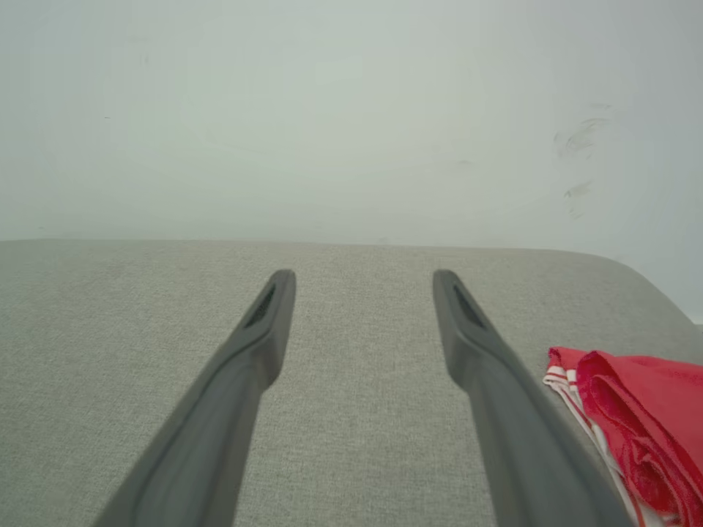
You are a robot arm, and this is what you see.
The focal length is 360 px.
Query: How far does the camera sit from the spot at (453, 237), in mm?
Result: 702 millimeters.
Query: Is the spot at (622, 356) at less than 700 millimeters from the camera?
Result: Yes.
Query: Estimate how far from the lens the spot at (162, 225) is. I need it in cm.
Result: 75.9 centimeters.
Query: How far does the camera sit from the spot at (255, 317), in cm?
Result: 9.0 centimeters.
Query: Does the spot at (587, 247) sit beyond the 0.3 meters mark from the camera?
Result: Yes.
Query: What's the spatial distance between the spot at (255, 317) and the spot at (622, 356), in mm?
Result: 355 millimeters.
